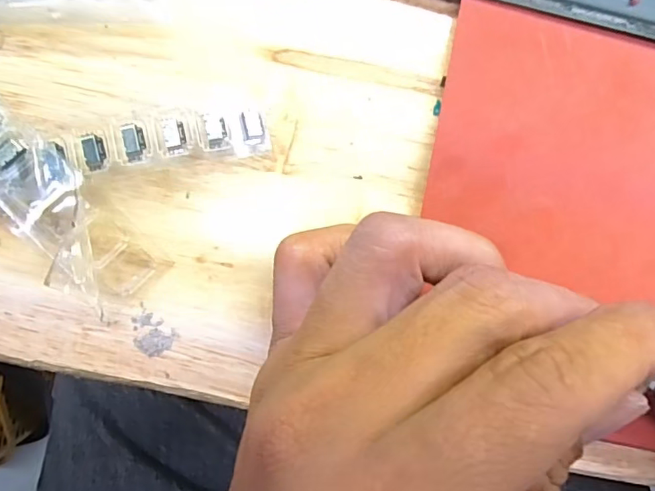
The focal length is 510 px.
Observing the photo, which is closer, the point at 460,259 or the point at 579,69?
the point at 460,259

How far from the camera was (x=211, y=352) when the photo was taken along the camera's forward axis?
16.0 centimetres

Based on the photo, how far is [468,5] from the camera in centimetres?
15.6

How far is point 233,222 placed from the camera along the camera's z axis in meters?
0.16

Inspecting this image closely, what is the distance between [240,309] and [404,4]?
112 mm

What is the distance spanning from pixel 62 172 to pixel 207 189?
0.04m

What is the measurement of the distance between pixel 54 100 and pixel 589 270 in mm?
174

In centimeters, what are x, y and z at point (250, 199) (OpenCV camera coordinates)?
(-2.5, -1.5, 16.2)

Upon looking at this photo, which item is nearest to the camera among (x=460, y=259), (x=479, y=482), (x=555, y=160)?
(x=479, y=482)

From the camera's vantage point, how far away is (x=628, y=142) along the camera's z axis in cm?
15.5

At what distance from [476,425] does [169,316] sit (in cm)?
10.4

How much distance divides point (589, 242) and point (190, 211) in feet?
0.40

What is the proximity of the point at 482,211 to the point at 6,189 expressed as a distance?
136 mm

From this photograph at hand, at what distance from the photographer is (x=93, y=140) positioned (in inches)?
5.83

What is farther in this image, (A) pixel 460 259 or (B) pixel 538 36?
(B) pixel 538 36

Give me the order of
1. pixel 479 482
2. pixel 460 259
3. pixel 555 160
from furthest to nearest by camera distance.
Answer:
pixel 555 160
pixel 460 259
pixel 479 482

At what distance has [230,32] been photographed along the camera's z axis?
16.3 cm

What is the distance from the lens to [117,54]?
0.533 feet

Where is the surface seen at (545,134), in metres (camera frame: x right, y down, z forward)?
(0.067, -0.034, 0.155)

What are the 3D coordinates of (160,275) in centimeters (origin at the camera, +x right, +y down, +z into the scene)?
(-5.2, 0.9, 16.1)

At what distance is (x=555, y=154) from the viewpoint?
0.508ft

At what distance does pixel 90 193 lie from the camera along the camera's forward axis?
0.519 feet
